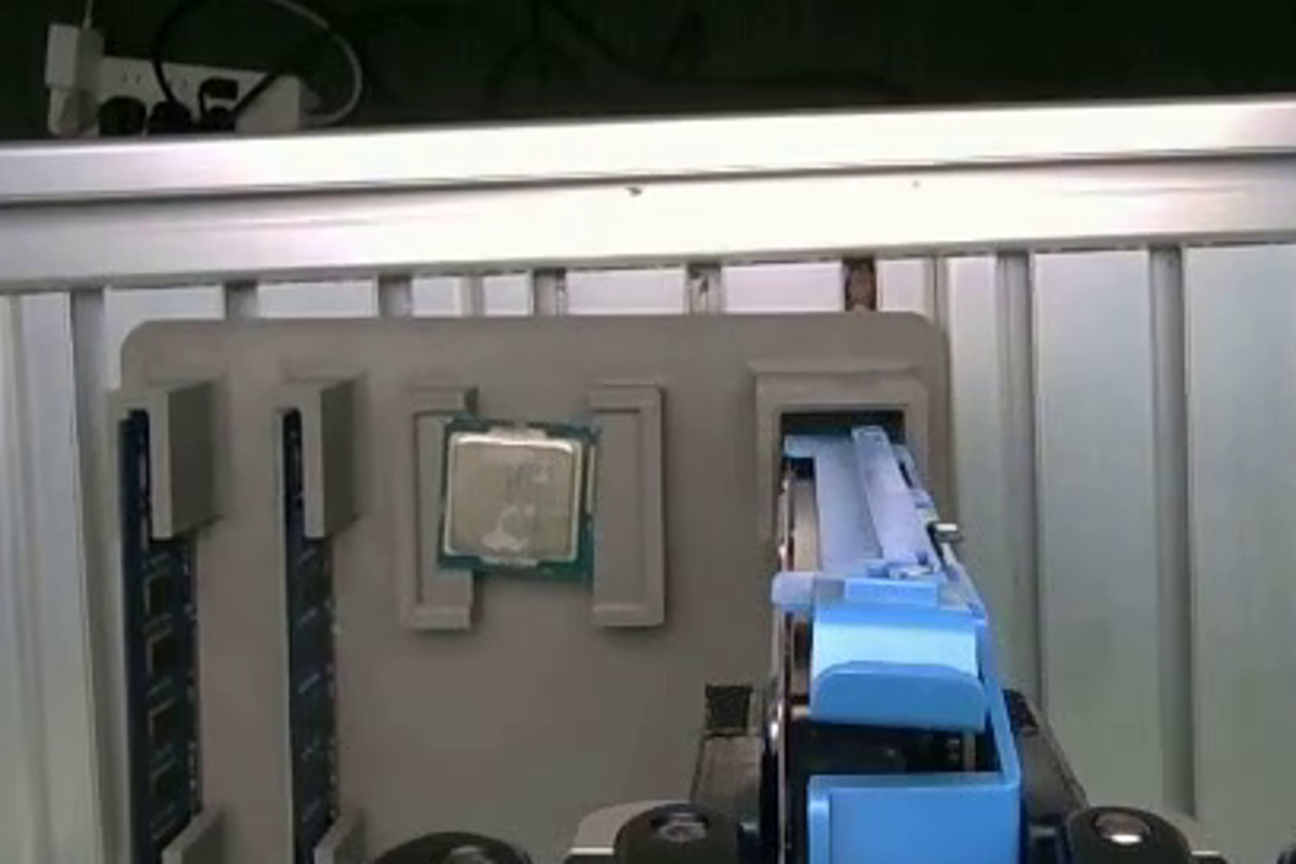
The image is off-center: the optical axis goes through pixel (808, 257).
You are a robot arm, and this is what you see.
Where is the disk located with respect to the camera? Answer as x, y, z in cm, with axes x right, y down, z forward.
[0.9, 5.1, 13.2]

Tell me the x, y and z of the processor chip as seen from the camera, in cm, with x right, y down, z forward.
[-7.2, 5.9, 30.4]

